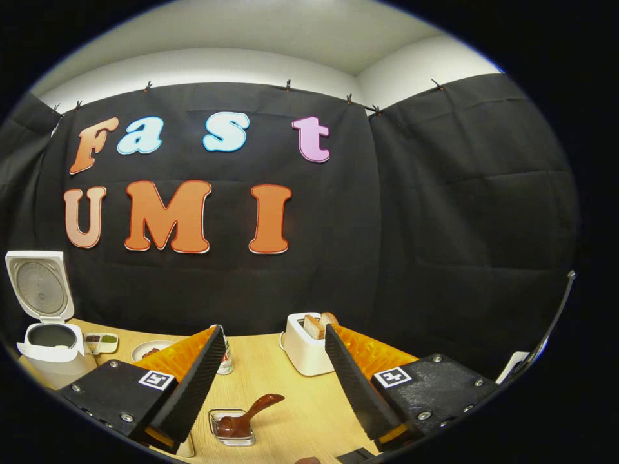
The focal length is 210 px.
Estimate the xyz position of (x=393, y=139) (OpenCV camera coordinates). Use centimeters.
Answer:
(47.3, -56.0, 95.8)

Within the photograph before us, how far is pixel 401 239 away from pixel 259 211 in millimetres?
639

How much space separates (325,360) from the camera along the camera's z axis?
0.441 metres

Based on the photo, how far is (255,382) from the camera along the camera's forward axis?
1.325ft

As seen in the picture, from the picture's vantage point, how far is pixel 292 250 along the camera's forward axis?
826 mm

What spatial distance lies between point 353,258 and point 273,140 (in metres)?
0.682

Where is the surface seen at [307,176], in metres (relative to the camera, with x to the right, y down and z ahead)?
(-0.004, -0.263, 0.851)

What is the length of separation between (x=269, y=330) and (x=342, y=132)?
3.665 feet

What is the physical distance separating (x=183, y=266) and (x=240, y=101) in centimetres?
86.7

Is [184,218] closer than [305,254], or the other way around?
[184,218]

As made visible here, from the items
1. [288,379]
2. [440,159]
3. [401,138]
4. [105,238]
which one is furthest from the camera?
[401,138]

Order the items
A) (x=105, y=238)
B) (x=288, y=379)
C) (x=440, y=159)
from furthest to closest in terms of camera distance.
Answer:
(x=440, y=159) → (x=105, y=238) → (x=288, y=379)

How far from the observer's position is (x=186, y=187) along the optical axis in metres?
0.670

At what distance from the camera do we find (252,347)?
597 mm

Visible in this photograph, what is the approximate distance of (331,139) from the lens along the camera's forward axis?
91.1 cm

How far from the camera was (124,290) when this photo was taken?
565 millimetres

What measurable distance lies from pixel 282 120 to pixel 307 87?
0.542m

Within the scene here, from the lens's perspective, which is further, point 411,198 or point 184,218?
point 411,198

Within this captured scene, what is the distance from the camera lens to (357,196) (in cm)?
93.9

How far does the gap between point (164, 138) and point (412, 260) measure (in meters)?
1.212

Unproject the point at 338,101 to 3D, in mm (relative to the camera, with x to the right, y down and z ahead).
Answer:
(203, -828, 946)

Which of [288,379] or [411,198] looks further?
[411,198]

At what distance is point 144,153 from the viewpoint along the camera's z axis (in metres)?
0.596
